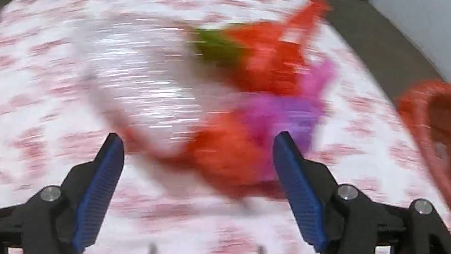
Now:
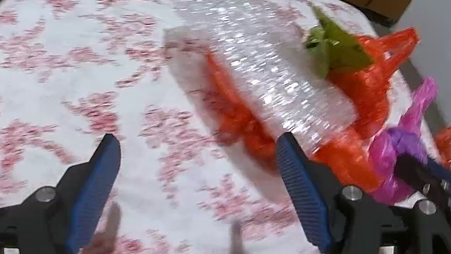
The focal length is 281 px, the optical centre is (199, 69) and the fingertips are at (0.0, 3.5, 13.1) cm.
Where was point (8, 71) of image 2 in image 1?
out of view
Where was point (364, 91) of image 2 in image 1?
[253, 79]
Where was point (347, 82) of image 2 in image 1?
[233, 75]
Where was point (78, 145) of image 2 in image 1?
[17, 169]
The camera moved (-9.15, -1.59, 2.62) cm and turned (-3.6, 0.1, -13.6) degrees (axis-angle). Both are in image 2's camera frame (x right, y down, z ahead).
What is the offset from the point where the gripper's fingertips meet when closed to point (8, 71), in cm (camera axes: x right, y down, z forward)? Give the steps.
Same point in image 1: out of view, so can't triangulate
Depth ≈ 19.1 cm
Right of the camera ≈ -15.6 cm
Down from the camera ≈ 0.2 cm
From the fingertips = (right, down, depth) - fingertips = (-15.6, 0.2, 19.1) - (0.0, 3.5, 13.1) = (-15.6, -3.3, 6.0) cm
If I closed now, would that point be between the fingertips? no
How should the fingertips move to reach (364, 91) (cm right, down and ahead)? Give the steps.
Same point in image 1: (253, 79)
Lens distortion: too large to triangulate
Depth ≈ 20.4 cm
Right of the camera ≈ 13.6 cm
Down from the camera ≈ 1.8 cm
From the fingertips = (right, down, depth) - fingertips = (13.6, 1.8, 20.4) - (0.0, 3.5, 13.1) = (13.6, -1.7, 7.3) cm
If I closed now, would that point be between the fingertips? no
